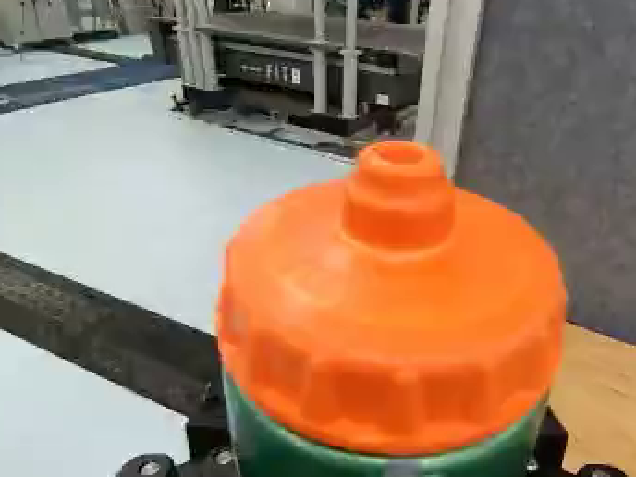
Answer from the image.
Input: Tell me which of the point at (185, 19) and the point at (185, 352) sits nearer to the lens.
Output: point at (185, 352)
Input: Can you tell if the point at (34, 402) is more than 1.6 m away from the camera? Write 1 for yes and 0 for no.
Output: 0
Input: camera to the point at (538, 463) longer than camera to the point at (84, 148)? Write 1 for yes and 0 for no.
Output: 0
